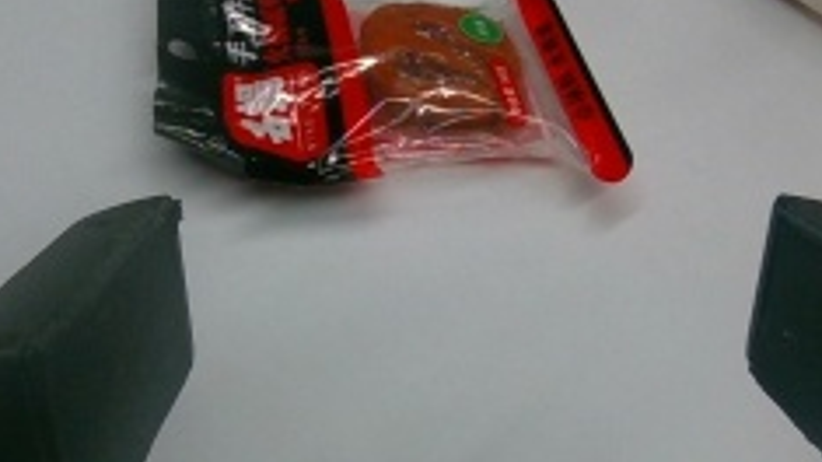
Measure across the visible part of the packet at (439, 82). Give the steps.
Physical size ~ 15.3 cm
Opposite edges: (159, 44), (606, 106)
Apparent size = sqrt((606 - 159)**2 + (106 - 44)**2) = 451 px
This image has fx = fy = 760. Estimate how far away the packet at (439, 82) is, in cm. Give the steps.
Distance from the camera = focal length * physical size / apparent size = 760 * 15.3 / 451 = 25.8 cm
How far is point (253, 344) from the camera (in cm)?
20.3
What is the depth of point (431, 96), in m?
0.25
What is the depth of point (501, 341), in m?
0.22
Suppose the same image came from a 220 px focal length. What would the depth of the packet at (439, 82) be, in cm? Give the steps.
Distance from the camera = focal length * physical size / apparent size = 220 * 15.3 / 451 = 7.5 cm
